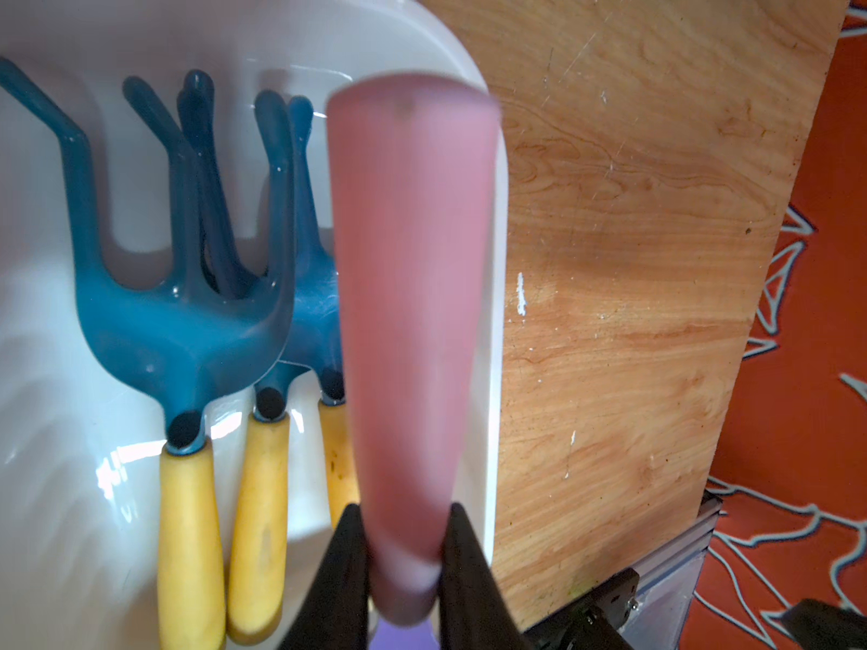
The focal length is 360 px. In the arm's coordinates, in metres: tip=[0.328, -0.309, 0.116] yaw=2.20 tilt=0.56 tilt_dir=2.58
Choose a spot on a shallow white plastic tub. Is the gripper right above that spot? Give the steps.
Shallow white plastic tub: pixel (16, 443)
Going straight down, the gripper lands at: (315, 399)
Offset right in the image ≈ -0.101 m
Offset up in the image ≈ -0.002 m
Image right, in the arm's axes = (cos(yaw), sin(yaw)) = (cos(2.20), sin(2.20)) = (-0.589, 0.808)
Image up, in the arm's axes = (-sin(yaw), cos(yaw)) = (-0.808, -0.589)
Move = offset right · image right + offset up · image up = -0.101 · (-0.589, 0.808) + (-0.002) · (-0.808, -0.589) = (0.061, -0.080) m
Target = tip + move = (0.328, -0.309) + (0.061, -0.080) = (0.389, -0.389) m
Distance to move = √(0.061² + (-0.080)²) = 0.101 m
Lined up (within 0.02 m)? 0.101 ≥ 0.02, so no
